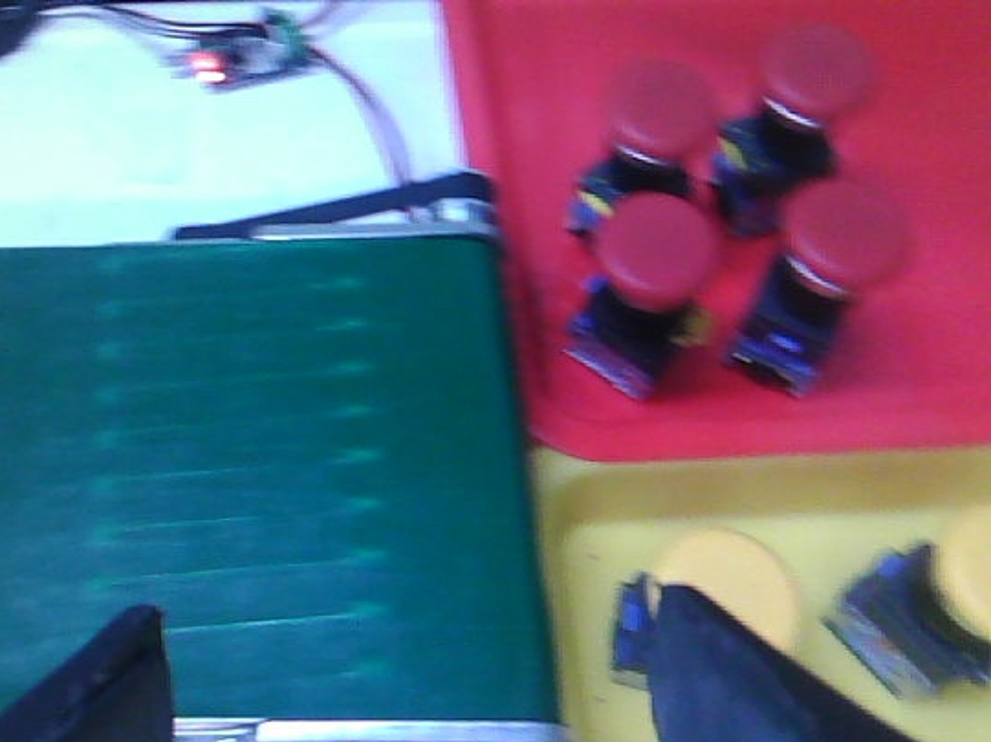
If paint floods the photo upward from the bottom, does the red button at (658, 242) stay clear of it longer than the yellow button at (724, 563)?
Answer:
yes
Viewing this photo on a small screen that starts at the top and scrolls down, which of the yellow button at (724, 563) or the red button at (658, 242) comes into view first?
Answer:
the red button
